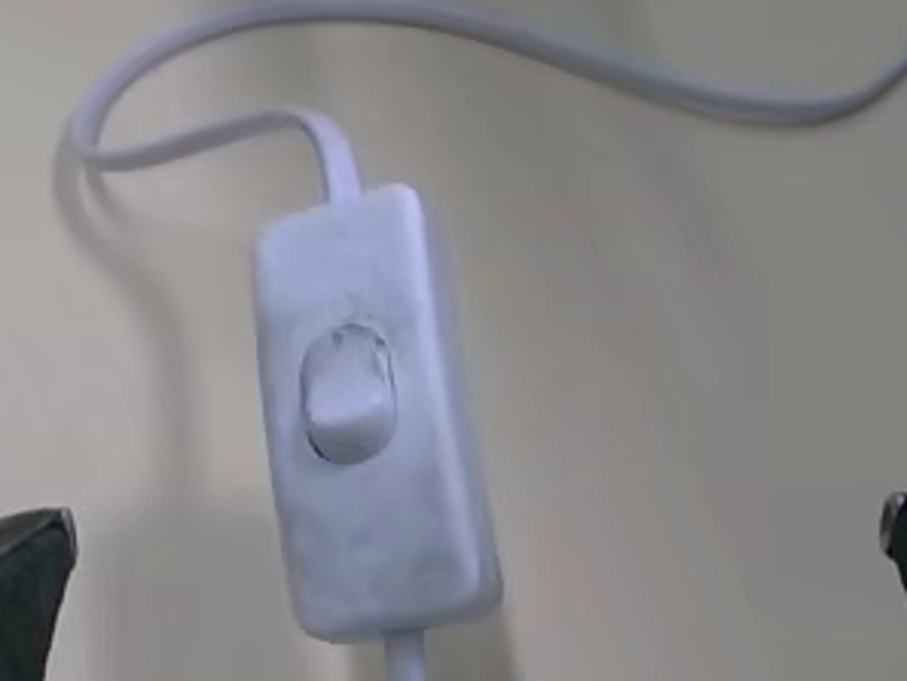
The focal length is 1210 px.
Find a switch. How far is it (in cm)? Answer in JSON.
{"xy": [371, 419], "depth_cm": 14.7}
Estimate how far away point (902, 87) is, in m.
0.274
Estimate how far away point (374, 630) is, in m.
0.145
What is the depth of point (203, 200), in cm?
24.4
